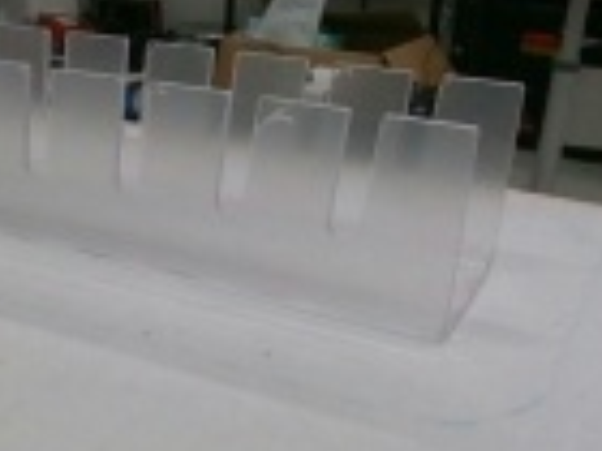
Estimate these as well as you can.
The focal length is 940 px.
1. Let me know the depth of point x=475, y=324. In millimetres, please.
308
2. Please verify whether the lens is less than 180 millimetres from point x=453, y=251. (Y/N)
N
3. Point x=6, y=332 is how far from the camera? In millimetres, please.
275
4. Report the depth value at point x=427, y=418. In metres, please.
0.251
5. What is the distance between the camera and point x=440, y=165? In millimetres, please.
275
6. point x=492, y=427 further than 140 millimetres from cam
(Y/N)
Y
